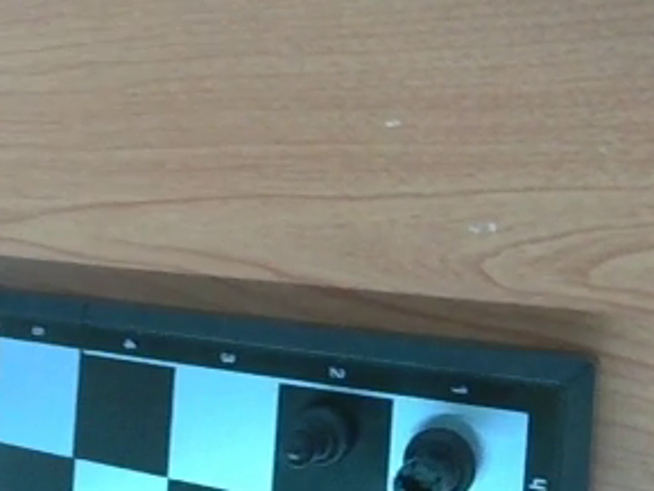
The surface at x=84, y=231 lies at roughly 28 cm from the camera.
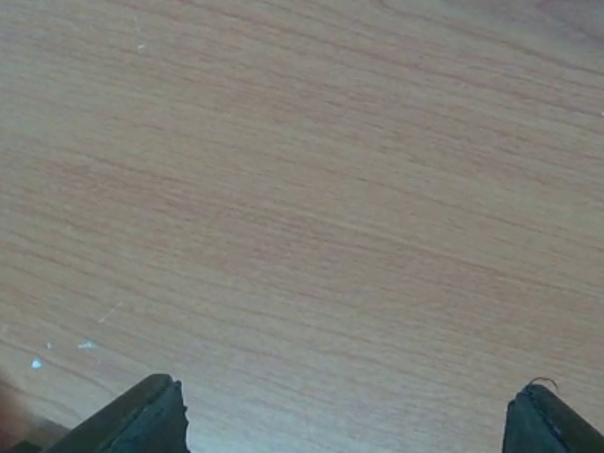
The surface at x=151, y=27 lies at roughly 24 cm from the camera.
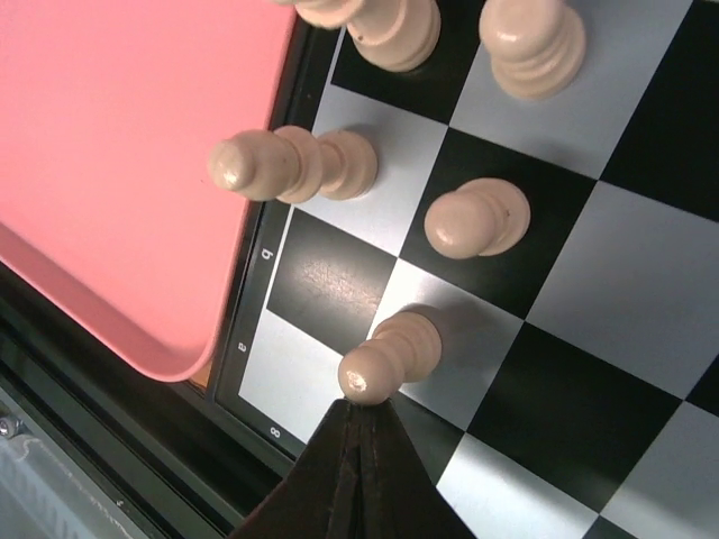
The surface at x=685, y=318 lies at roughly 8 cm from the camera.
